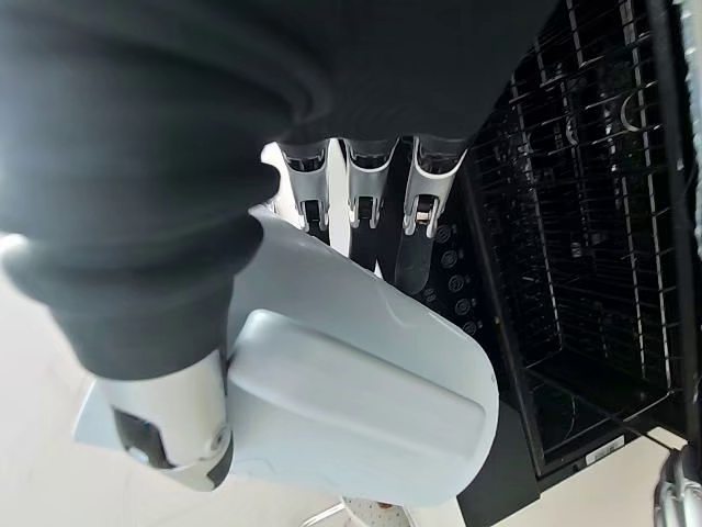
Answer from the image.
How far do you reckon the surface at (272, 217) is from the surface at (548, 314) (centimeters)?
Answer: About 43.6 centimetres
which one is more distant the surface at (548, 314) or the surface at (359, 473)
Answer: The surface at (548, 314)
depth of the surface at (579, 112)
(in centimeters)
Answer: About 37.1 centimetres
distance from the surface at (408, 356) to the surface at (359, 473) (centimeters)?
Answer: About 4.4 centimetres
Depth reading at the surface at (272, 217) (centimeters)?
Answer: About 12.1 centimetres
